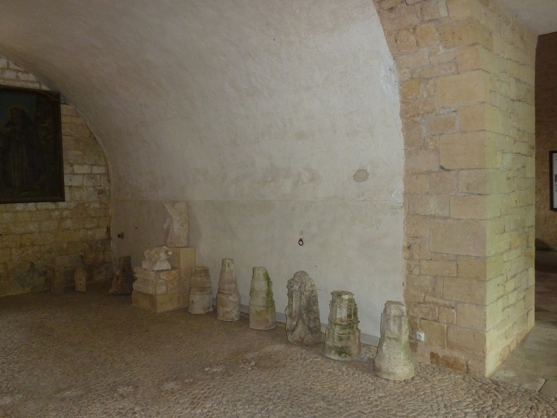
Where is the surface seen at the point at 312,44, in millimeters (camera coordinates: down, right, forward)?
(-1518, 318, 4117)

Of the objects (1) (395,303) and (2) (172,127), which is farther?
(2) (172,127)

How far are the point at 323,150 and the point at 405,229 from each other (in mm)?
1245

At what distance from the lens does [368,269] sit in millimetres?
4428

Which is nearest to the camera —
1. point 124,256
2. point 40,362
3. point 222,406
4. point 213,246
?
point 222,406

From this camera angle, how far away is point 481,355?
364 centimetres

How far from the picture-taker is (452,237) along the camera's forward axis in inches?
147

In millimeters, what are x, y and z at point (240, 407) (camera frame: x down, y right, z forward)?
(1462, -281, 3272)

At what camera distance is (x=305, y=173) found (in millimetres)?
4996

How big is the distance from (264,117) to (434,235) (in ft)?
7.67

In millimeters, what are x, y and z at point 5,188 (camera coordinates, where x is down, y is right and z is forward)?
(-323, -4275, 6917)

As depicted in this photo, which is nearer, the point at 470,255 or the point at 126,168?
the point at 470,255

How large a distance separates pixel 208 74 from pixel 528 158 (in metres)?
3.53

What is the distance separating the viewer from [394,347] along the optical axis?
371cm

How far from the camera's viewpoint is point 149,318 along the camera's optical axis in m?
5.64

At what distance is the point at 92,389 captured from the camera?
11.9 feet

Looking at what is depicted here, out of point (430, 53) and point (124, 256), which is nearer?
point (430, 53)

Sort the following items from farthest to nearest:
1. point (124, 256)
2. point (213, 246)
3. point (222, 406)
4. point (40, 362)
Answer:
point (124, 256), point (213, 246), point (40, 362), point (222, 406)

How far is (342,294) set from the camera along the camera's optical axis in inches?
164

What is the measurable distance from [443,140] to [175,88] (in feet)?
11.3

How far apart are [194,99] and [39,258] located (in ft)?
13.2

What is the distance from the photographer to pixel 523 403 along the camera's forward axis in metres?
3.26

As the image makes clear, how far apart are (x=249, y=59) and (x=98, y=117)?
3852mm
